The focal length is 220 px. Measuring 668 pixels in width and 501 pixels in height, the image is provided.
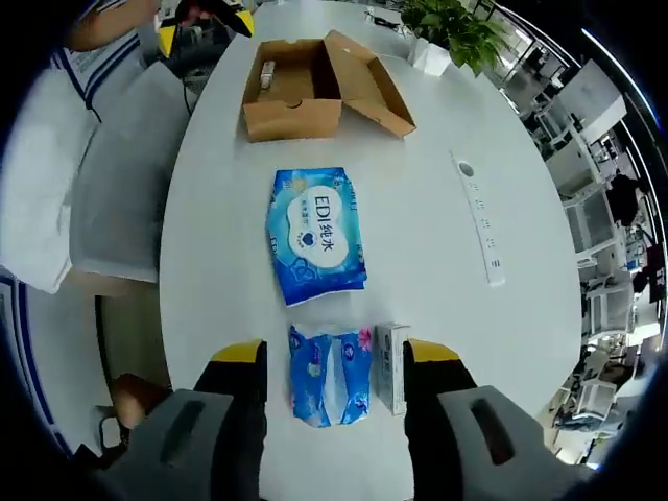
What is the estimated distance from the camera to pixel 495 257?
0.358m

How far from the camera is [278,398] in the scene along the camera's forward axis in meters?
0.247

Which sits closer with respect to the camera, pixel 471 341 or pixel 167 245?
pixel 167 245

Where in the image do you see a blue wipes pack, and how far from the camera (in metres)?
[313, 235], 0.276 metres

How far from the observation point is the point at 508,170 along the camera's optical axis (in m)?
0.446

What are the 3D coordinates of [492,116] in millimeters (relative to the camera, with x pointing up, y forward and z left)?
(461, 523, -551)

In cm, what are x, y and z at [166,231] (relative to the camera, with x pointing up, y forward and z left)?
(2.6, 28.4, 27.9)

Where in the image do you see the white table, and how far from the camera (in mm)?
[427,281], 323 mm

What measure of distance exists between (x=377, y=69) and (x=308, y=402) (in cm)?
68.3

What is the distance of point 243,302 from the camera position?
0.912 ft

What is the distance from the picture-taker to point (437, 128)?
0.431 meters

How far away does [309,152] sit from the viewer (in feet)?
1.168

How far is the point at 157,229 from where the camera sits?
28.5cm

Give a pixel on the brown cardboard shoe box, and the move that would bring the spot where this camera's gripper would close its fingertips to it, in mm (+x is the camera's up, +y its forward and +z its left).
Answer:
(313,89), offset (414, 277, 61)

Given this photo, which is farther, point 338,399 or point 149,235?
point 149,235

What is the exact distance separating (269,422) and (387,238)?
335 millimetres

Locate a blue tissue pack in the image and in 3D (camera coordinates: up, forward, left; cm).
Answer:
(331, 378), at (-14.8, 21.7, 0.5)

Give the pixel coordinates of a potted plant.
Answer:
(459,26)

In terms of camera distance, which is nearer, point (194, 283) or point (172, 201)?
point (194, 283)

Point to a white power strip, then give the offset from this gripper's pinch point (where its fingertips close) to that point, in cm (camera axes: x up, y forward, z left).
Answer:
(478, 219), offset (11.1, 24.6, -27.6)

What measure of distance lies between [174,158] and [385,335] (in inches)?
19.64

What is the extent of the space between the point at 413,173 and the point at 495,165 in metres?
0.291

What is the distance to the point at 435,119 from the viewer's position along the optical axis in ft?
1.448
